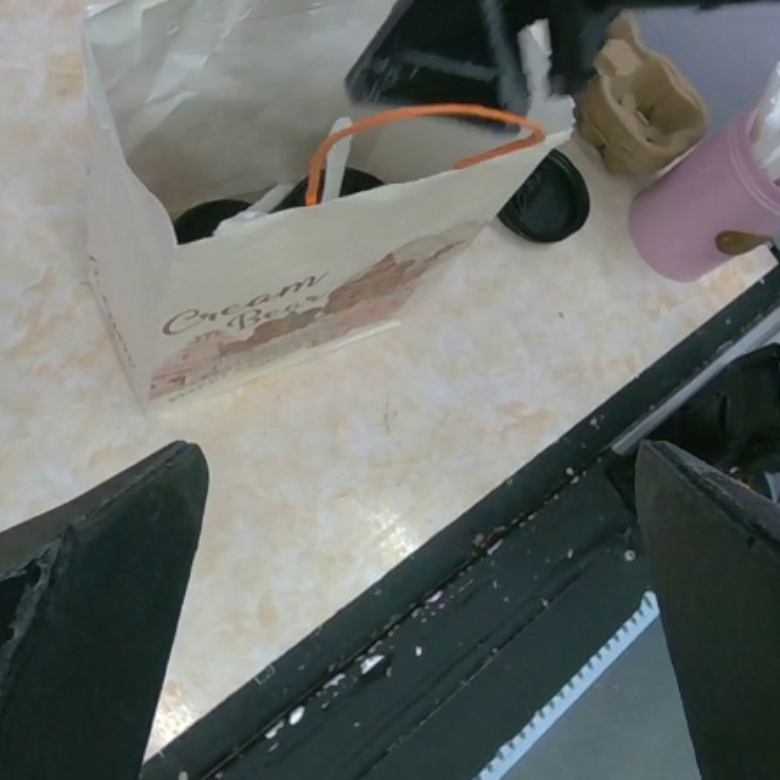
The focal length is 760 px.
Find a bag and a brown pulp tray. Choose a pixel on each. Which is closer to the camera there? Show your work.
Bag: at (278, 299), depth ~ 40.1 cm
Brown pulp tray: at (644, 98), depth ~ 74.7 cm
Depths: 40.1 < 74.7
Answer: bag
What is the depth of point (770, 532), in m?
0.096
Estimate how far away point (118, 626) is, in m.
0.107
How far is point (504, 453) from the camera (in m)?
0.617
